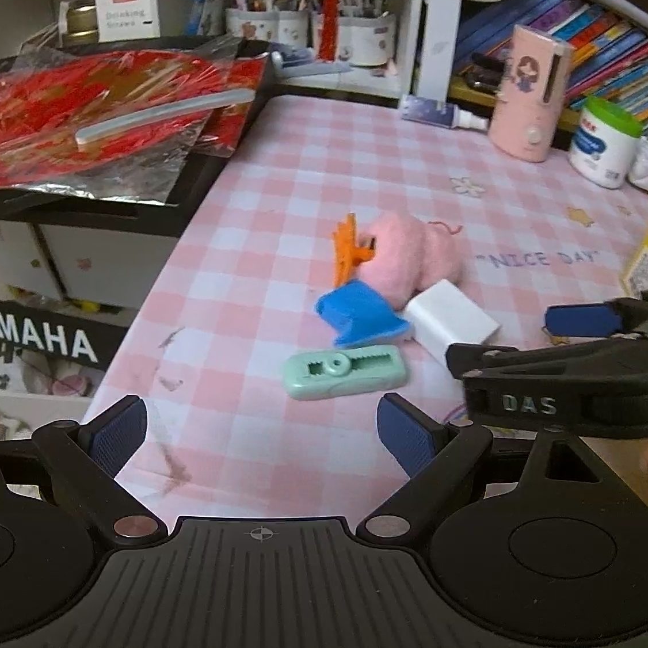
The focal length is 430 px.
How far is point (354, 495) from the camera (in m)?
0.20
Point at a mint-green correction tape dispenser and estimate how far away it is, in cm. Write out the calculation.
Location: (365, 368)
Endpoints: (282, 379), (405, 365)
Size in pixels = √((405 − 282)² + (379 − 365)²) = 124 px
Physical size ≈ 7.1 cm
Distance = focal length × physical size / size in pixels = 430 × 7.1 / 124 = 24.6 cm
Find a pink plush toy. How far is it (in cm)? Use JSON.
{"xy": [416, 254], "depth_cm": 26.0}
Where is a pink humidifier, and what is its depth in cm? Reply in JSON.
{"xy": [532, 90], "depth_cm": 38.5}
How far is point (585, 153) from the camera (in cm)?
41.7
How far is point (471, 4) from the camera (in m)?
0.46
